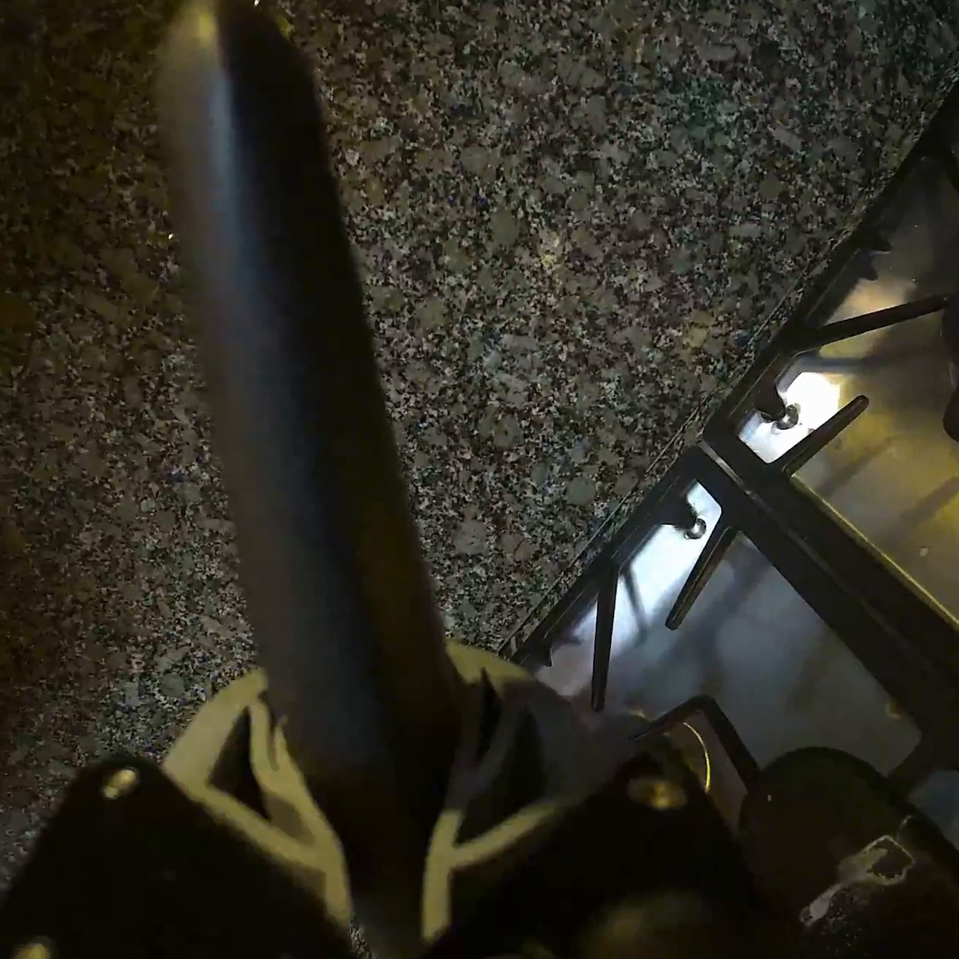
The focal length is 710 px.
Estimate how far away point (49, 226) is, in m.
0.419
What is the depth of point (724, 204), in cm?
43.3
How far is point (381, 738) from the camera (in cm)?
8.4
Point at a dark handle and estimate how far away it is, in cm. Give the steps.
Position in the image: (342, 610)
Edges: (232, 506), (399, 465)
Size in the image = √((399 - 232)² + (506 - 465)²) = 172 px
Physical size ≈ 2.1 cm
Depth = focal length × physical size / size in the image = 710 × 2.1 / 172 = 8.7 cm
